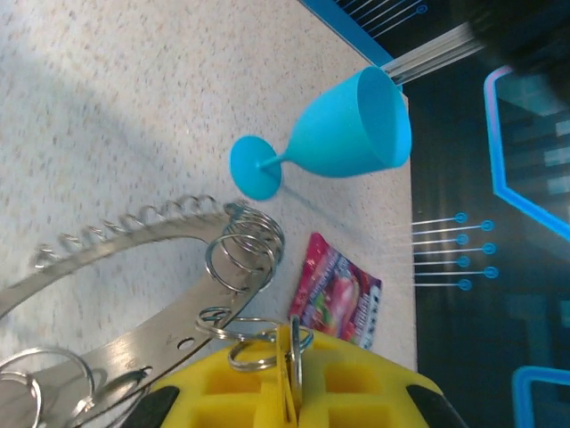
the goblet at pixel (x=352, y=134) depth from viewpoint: 10.2 in
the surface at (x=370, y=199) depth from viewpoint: 21.8 in
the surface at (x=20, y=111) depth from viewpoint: 9.8 in
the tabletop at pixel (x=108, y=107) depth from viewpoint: 11.5 in
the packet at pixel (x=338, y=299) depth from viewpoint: 16.5 in
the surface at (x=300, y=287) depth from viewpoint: 15.9 in
